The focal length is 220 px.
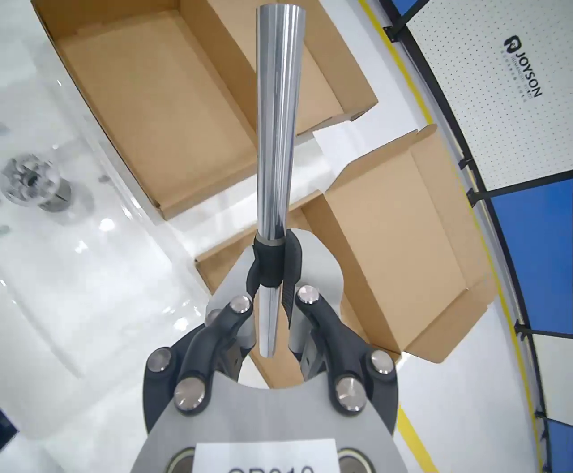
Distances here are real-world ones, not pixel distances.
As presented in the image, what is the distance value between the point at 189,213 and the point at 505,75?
2.012 metres

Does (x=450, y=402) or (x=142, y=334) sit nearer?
(x=142, y=334)

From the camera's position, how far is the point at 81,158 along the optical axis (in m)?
0.282

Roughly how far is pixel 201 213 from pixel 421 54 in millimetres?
2139

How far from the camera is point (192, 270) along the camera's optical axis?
1.032ft

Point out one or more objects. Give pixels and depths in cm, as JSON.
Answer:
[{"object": "rod", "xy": [275, 134], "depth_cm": 8.6}]

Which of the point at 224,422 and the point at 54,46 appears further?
the point at 54,46

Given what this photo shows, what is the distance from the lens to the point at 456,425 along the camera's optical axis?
1.274 m

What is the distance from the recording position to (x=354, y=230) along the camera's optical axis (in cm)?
34.3

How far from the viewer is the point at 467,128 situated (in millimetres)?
1482

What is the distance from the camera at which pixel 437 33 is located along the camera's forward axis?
1376 mm

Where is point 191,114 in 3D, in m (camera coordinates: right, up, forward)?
(-0.140, 0.186, 0.336)

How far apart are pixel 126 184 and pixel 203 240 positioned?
0.130m

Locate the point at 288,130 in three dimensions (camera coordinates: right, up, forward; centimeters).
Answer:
(0.3, 4.1, 8.7)

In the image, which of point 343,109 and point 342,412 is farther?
point 343,109

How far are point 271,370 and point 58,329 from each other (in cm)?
28.7

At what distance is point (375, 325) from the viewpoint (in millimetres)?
365

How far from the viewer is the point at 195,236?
12.73 inches
